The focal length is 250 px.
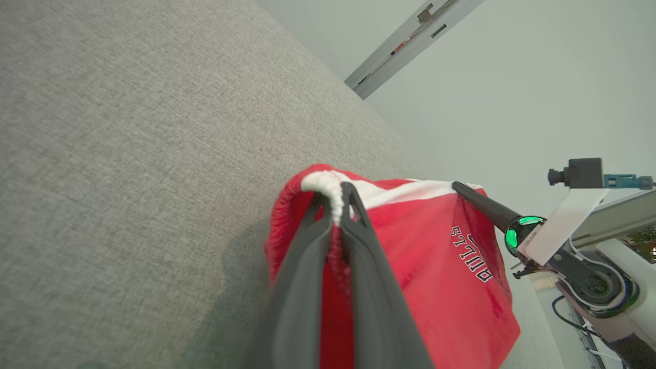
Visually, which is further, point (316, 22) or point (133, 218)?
point (316, 22)

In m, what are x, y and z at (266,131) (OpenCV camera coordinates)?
(-0.044, -0.031, 0.177)

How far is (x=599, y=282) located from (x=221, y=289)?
0.293m

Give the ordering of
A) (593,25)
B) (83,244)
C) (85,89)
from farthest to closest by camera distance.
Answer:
(593,25)
(85,89)
(83,244)

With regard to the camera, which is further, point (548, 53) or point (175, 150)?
point (548, 53)

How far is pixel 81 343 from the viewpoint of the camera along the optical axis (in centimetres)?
7.8

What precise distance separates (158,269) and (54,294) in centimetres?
3.2

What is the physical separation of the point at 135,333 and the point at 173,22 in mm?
187

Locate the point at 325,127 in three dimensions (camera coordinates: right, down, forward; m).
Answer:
(-0.003, -0.045, 0.233)

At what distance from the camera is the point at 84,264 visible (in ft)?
0.286

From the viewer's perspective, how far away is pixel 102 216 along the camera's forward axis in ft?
0.317

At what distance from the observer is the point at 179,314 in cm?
10.0

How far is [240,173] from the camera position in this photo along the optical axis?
5.79 inches

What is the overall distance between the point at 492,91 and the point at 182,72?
2.328 ft

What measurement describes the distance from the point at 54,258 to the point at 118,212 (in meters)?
0.025

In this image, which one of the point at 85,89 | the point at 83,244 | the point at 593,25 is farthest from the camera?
the point at 593,25

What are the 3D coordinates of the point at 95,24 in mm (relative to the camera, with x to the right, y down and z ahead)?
(-128, -83, 129)

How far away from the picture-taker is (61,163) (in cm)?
9.5

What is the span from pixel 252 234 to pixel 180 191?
4.2 centimetres

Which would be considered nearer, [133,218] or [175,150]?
[133,218]

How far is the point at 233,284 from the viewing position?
0.387 feet

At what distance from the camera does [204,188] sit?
129mm

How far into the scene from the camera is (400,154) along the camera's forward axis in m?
0.332
